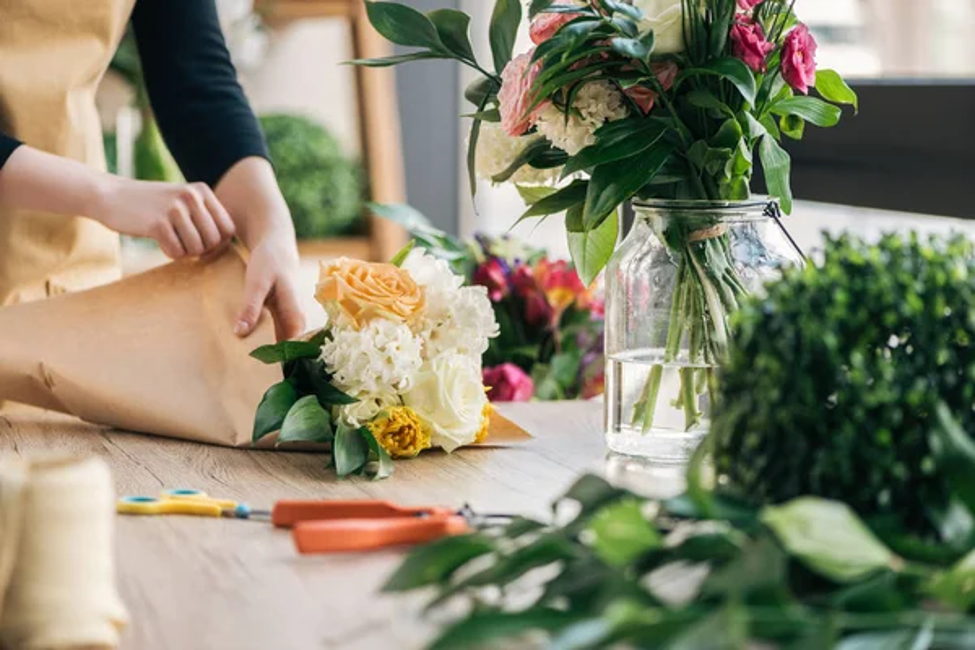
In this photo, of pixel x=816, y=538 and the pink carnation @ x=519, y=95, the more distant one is the pink carnation @ x=519, y=95.
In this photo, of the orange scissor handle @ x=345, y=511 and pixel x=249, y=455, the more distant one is pixel x=249, y=455.
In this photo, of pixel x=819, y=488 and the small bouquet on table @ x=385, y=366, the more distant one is the small bouquet on table @ x=385, y=366.
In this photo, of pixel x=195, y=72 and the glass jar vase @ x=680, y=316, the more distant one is pixel x=195, y=72.
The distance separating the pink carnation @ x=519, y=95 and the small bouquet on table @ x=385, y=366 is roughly 10.2 in.
